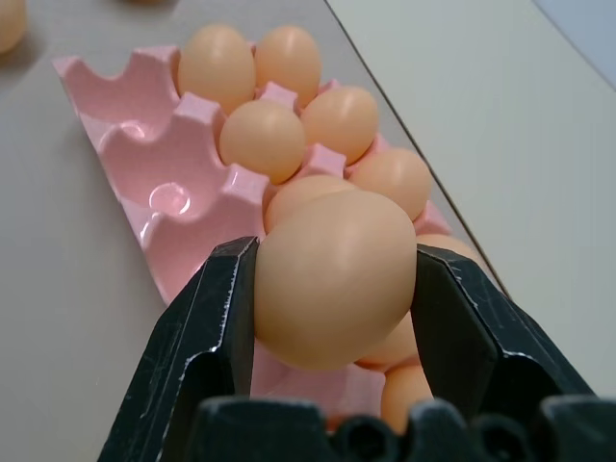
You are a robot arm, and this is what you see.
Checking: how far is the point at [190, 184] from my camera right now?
17 cm.
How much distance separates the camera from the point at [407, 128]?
27 cm.
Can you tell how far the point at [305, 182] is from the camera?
16 cm.
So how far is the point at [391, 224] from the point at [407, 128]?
21 cm.
